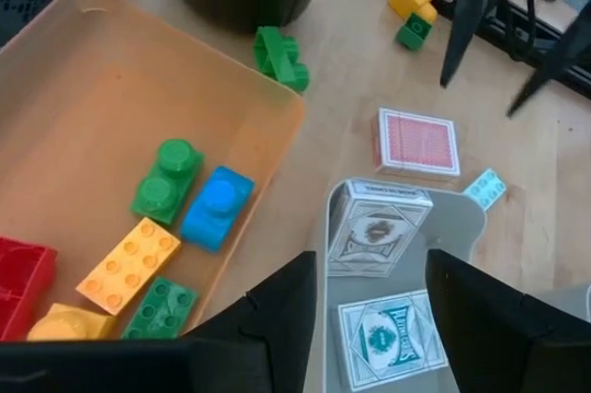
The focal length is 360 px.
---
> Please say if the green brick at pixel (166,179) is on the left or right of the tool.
left
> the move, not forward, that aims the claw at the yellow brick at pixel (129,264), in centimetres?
left 15.6 cm, then down 7.2 cm
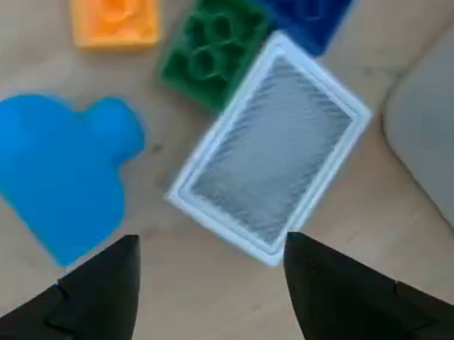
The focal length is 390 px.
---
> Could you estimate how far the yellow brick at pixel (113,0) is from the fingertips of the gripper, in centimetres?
10.1 cm
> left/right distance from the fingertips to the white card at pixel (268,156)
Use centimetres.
right 3.2 cm
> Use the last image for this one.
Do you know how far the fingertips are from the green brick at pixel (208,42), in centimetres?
8.9 cm
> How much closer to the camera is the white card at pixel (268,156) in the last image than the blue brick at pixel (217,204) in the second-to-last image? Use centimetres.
6.9 cm
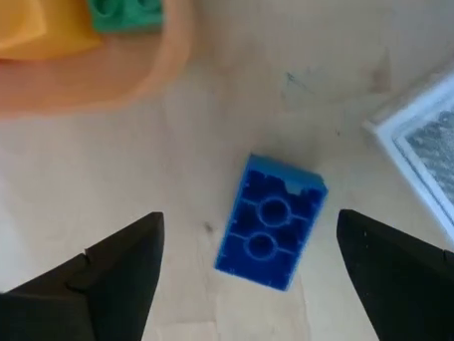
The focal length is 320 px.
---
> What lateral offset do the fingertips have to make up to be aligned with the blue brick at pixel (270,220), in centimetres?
right 1.0 cm
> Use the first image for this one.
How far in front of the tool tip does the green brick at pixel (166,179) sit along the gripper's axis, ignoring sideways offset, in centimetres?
15.0 cm
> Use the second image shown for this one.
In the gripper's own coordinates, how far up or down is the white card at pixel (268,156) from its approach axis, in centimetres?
up 0.4 cm
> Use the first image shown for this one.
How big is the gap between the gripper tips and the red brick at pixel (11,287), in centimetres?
23.1 cm
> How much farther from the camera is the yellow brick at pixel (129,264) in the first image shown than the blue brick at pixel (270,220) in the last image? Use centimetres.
11.9 cm
